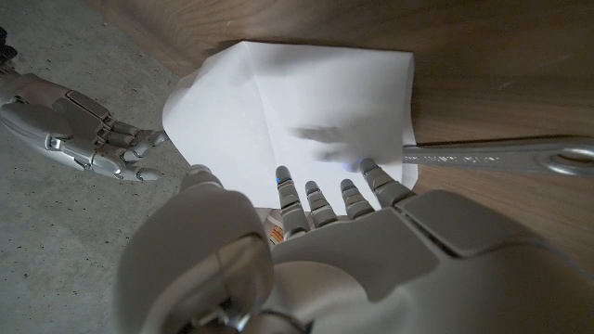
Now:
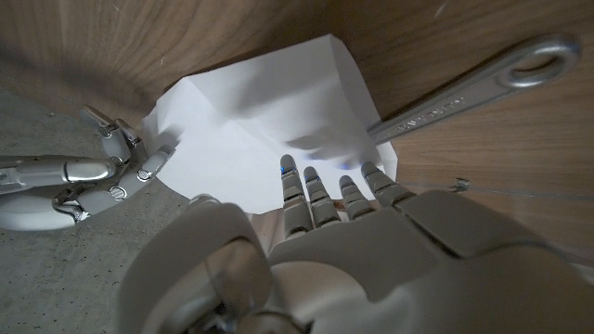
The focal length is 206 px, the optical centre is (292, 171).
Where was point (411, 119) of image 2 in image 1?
[444, 155]
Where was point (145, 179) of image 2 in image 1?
moved
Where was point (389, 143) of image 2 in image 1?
[416, 165]
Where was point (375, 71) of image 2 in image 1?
[426, 106]
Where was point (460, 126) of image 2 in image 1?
[488, 176]
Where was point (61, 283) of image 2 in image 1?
[92, 180]
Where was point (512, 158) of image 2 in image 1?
[527, 218]
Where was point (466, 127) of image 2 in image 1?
[493, 179]
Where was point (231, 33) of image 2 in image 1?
[304, 28]
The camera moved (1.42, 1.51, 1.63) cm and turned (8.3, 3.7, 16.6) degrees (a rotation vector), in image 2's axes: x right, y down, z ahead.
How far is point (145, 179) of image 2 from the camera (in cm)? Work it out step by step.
Same point in image 1: it moved, so can't triangulate
Depth by eye ≈ 20.9 cm
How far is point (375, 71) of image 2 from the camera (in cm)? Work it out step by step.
Same point in image 1: (426, 106)
Lens distortion: small, but non-square pixels can throw off triangulation
Depth by eye ≈ 12.2 cm
